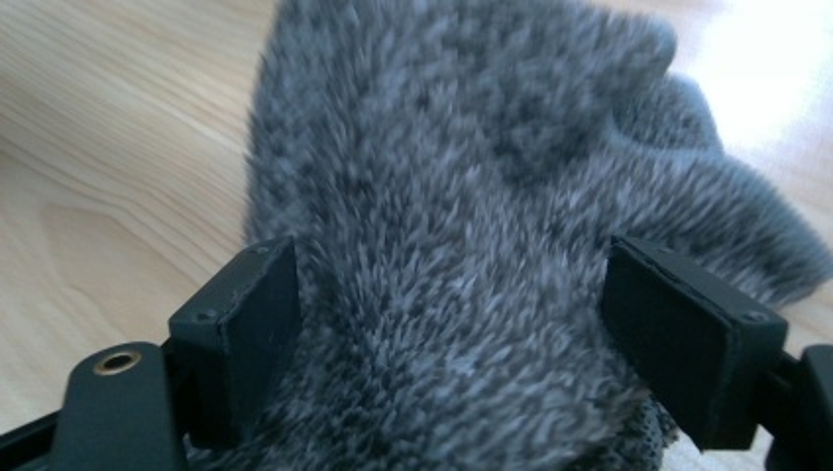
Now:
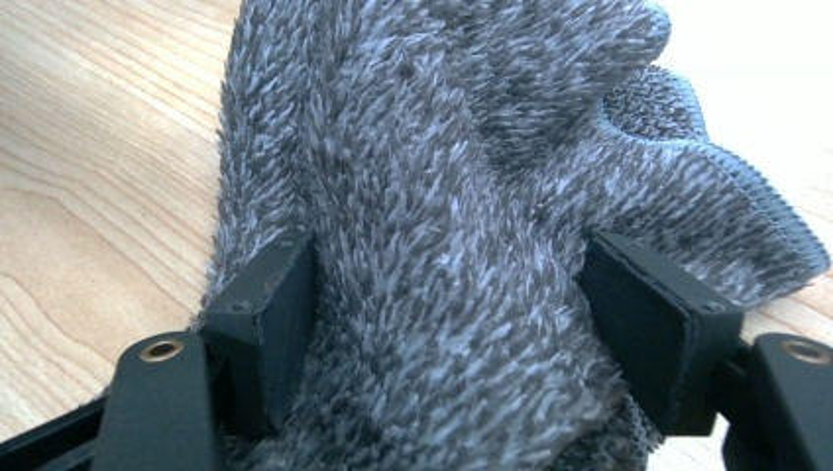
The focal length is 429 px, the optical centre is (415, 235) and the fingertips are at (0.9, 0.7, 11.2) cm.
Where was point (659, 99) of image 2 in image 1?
[668, 105]
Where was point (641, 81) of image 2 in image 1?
[651, 88]
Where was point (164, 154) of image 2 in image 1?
[206, 172]
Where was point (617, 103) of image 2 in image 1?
[628, 111]
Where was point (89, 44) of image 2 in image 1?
[132, 69]
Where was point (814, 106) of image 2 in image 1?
out of view
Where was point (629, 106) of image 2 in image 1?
[639, 114]
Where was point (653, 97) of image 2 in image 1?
[662, 103]
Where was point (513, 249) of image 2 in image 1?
[525, 265]
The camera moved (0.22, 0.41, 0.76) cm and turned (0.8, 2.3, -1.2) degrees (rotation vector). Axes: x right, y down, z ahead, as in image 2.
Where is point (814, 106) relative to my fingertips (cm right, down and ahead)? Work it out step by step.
Same point in image 1: out of view, so can't triangulate
Estimated depth ≈ 14.3 cm
Right of the camera = (x - centre x) · depth / focal length = (814 - 415) · 14.3 / 429 = 13.3 cm
Down from the camera = (y - centre y) · depth / focal length = (106 - 235) · 14.3 / 429 = -4.3 cm
Offset = (right, down, depth) - fingertips = (13.3, -4.3, 14.3) - (0.9, 0.7, 11.2) = (12.4, -5.0, 3.1) cm
Would closing now pinch that exact spot? no
